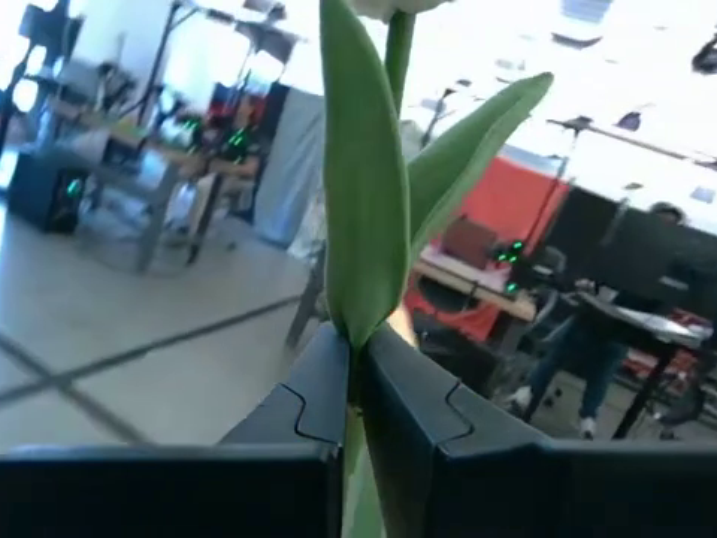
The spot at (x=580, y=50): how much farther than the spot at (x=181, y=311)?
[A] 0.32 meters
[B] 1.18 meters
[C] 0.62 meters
[B] 1.18 meters
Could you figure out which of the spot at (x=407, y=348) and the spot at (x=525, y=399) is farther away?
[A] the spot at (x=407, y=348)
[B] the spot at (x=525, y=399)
[B] the spot at (x=525, y=399)
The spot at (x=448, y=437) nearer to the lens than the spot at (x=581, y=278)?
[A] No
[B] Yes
[B] Yes
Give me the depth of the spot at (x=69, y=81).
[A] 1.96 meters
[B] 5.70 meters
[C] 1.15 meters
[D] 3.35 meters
[D] 3.35 meters
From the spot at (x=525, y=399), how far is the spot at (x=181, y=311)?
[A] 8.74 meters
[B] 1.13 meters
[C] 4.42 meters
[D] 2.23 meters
[D] 2.23 meters
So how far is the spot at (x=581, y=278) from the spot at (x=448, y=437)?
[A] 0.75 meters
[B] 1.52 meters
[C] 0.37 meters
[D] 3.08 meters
[D] 3.08 meters
